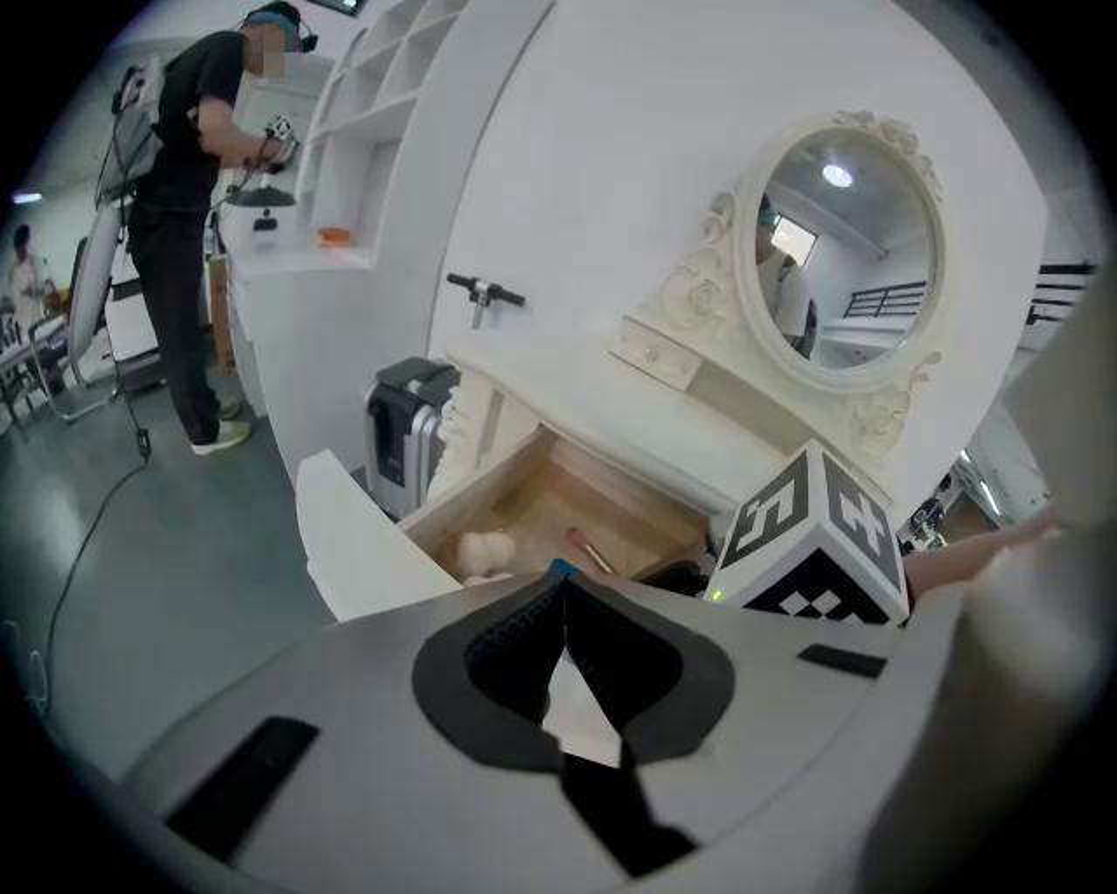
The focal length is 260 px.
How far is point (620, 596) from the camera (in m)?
0.082
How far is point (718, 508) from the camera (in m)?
0.226
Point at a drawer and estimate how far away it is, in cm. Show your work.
Location: (641, 346)
Endpoints: (620, 336), (693, 374)
Span in pixels = sqrt((693 - 620)**2 + (374 - 336)**2) = 82 px
Real span ~ 15.6 cm
Depth = focal length * real span / span in pixels = 260 * 15.6 / 82 = 49.5 cm
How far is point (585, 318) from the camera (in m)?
0.636
